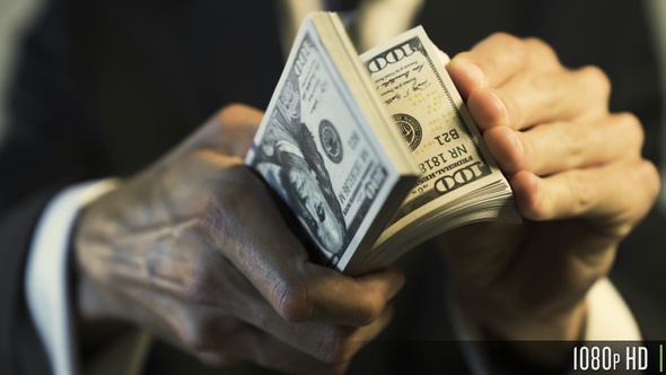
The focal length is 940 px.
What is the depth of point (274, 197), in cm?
40.1
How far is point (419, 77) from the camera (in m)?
0.350
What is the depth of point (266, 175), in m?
0.401
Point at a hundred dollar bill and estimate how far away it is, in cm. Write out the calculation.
Pixel: (331, 145)
Opposite edges: (308, 18), (344, 267)
Span in pixels = sqrt((344 - 308)**2 + (267 - 18)**2) = 252 px
Real span ~ 9.2 cm
Depth = focal length * real span / span in pixels = 940 * 9.2 / 252 = 34.3 cm
